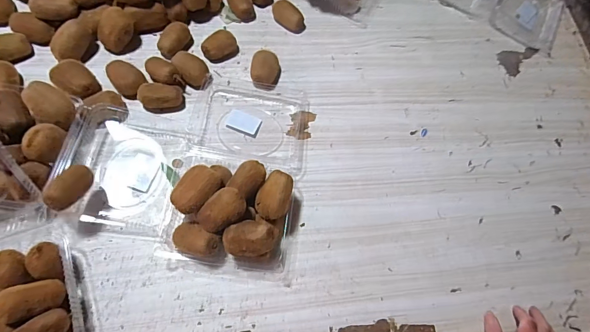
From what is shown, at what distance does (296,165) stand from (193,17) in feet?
1.229

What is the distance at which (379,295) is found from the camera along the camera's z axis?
1.860ft

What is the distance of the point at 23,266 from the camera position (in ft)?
1.525

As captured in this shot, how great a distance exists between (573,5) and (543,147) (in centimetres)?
40.7

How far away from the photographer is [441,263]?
1.968ft

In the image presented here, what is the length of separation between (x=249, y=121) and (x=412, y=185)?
1.074 feet

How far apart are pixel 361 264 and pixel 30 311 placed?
47.1 centimetres

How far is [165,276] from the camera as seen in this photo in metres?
0.544

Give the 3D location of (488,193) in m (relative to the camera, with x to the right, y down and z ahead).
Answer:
(0.369, 0.052, 0.649)

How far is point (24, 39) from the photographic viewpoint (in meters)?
0.636

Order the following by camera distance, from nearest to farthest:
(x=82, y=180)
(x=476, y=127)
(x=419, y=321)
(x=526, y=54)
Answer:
(x=82, y=180), (x=419, y=321), (x=476, y=127), (x=526, y=54)

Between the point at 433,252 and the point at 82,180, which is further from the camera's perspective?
the point at 433,252

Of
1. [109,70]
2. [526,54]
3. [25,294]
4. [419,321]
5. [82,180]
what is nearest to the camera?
[25,294]

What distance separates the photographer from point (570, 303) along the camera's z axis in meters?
0.590

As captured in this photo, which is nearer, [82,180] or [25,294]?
[25,294]

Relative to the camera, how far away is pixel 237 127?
2.107ft

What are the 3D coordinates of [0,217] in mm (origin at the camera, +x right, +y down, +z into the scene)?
(-463, 81, 547)

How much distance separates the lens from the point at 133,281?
53.8 centimetres

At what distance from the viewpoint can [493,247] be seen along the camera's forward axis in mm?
616

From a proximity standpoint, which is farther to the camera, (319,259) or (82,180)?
(319,259)

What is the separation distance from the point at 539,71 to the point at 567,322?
1.711 ft

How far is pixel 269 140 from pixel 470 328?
47.3 cm

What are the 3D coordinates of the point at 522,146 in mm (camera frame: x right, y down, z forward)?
(465, -40, 698)
